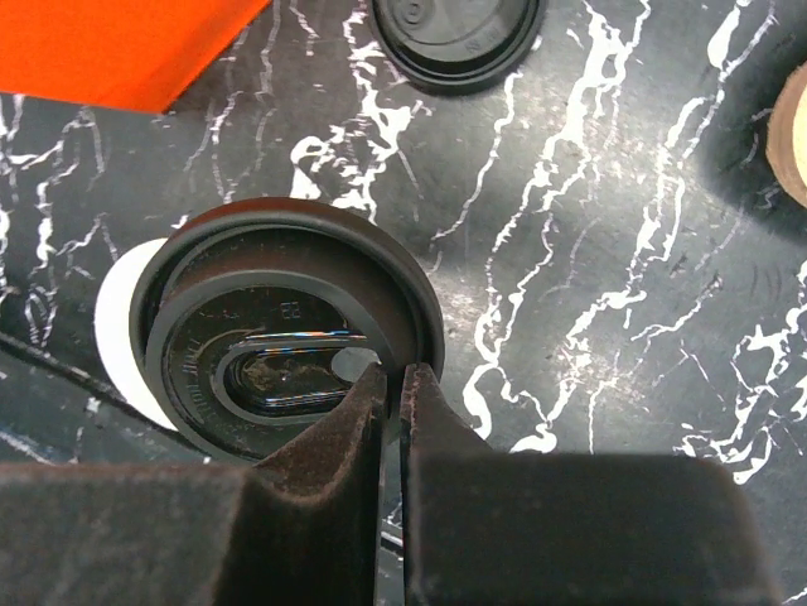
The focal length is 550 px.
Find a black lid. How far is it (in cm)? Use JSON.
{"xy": [455, 43], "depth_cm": 25.6}
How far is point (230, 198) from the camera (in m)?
0.34
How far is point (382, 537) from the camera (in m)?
0.37
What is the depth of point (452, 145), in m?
0.30
